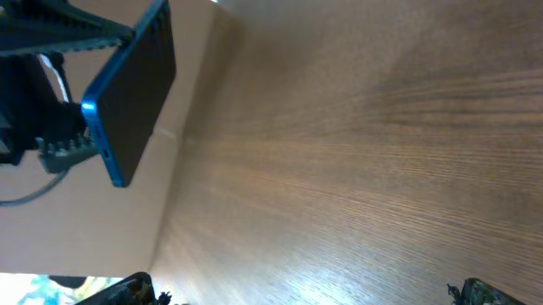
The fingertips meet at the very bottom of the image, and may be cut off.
What distance is the phone at (127, 93) from the robot's fingertips (metres)?
0.182 m
